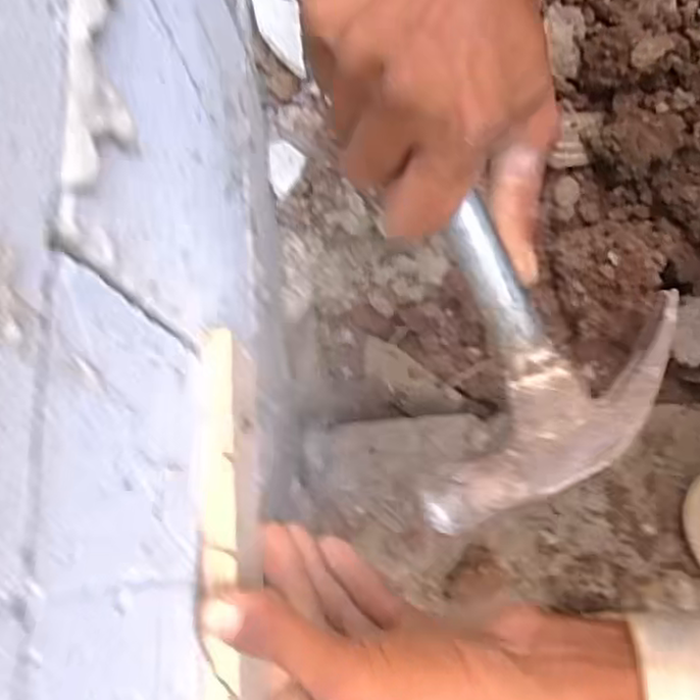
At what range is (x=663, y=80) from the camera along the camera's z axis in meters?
0.50

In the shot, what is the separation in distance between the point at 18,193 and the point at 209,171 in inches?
6.99

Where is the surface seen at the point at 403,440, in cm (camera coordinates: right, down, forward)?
(4.2, 6.4, 50.6)

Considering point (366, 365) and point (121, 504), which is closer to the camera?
point (121, 504)

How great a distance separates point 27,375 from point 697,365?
18.05 inches

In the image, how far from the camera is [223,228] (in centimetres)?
37.1

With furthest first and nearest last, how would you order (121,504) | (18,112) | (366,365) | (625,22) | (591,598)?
(366,365)
(625,22)
(591,598)
(121,504)
(18,112)

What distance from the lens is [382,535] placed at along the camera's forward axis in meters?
0.49

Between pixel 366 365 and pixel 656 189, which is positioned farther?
pixel 366 365

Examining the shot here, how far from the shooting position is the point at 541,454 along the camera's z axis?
251mm

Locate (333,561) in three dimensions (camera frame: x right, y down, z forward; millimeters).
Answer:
(-5, 95, 328)

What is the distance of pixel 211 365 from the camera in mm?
306

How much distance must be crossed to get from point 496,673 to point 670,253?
13.76 inches

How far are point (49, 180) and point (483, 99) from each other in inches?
5.25

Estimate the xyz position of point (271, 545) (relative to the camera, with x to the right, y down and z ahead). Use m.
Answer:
(-0.031, 0.084, 0.319)

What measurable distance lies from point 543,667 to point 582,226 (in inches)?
14.12

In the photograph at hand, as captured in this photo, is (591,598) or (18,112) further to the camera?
(591,598)

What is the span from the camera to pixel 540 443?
9.90 inches

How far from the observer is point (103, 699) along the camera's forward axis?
20.5 centimetres

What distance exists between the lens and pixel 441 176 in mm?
239

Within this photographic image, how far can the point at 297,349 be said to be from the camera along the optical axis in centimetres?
54.2

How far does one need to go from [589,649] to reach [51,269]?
0.22m

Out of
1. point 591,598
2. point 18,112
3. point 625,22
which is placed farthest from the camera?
point 625,22
